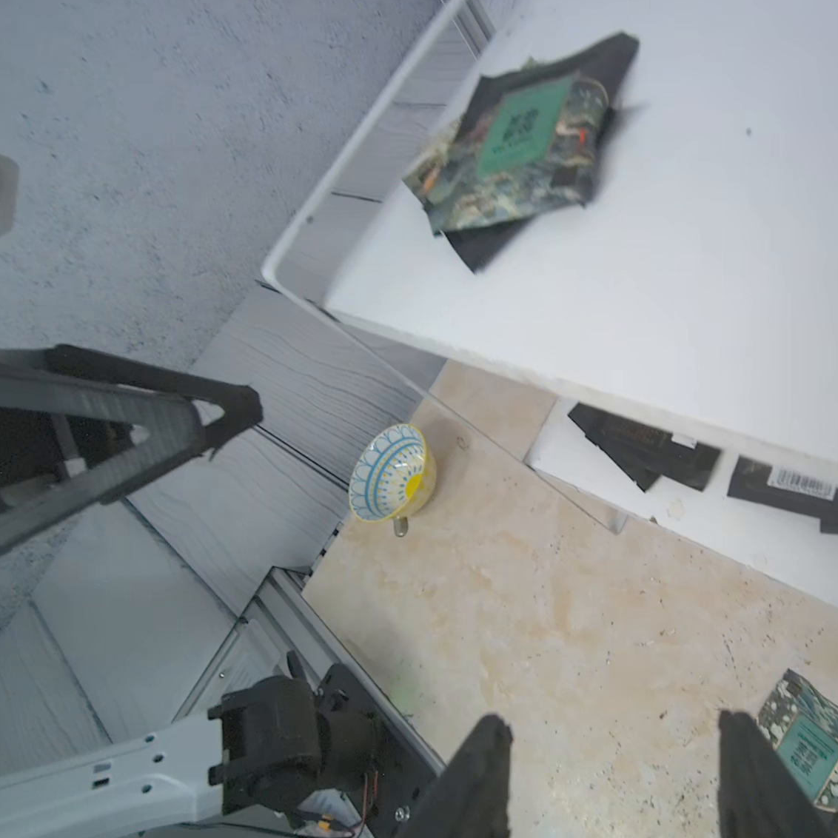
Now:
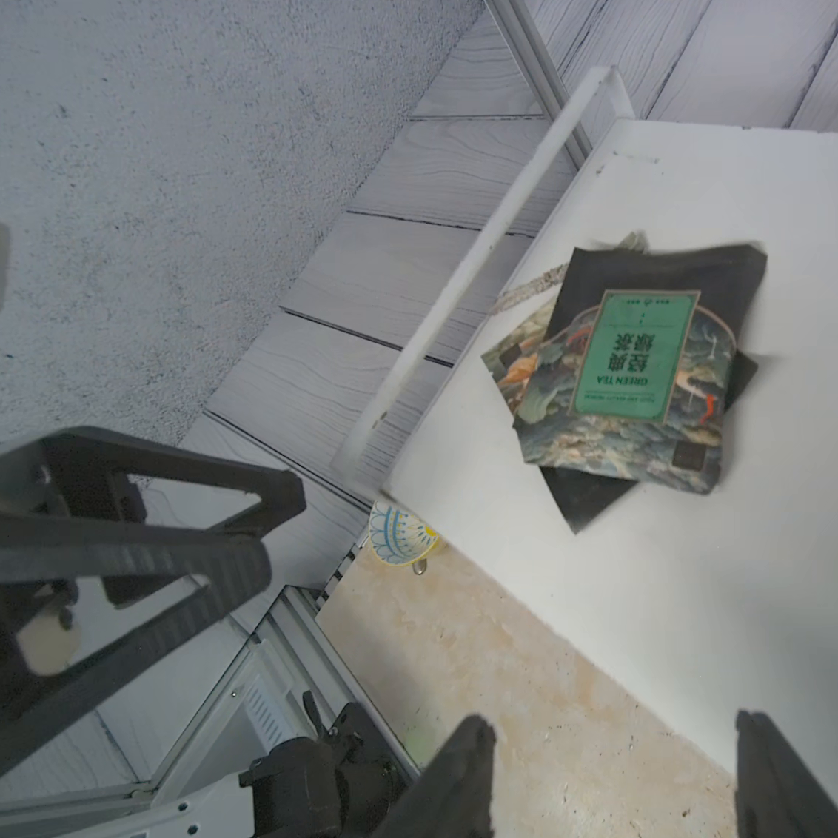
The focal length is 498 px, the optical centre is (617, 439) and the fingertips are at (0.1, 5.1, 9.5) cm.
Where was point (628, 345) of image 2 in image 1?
[519, 120]
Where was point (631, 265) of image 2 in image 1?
[526, 74]
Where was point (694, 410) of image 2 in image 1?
[570, 144]
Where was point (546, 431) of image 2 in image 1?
[450, 202]
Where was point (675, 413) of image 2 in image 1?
[554, 151]
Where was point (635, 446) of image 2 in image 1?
[521, 184]
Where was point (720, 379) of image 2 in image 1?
[592, 119]
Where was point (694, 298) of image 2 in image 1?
[574, 76]
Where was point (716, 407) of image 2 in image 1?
[587, 138]
